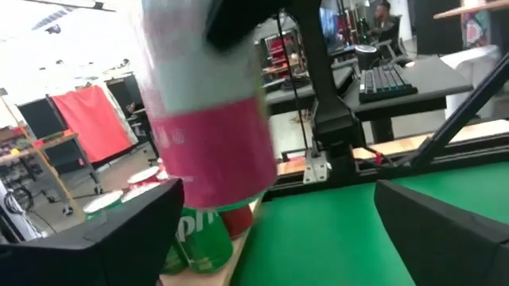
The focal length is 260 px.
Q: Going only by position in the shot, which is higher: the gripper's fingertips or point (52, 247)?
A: the gripper's fingertips
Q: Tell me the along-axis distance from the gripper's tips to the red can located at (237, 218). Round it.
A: approximately 23 centimeters
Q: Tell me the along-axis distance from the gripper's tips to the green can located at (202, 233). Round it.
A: approximately 16 centimeters
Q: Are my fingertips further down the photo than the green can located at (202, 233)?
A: no
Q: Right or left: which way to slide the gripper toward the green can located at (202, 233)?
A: left
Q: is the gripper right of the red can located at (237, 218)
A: yes
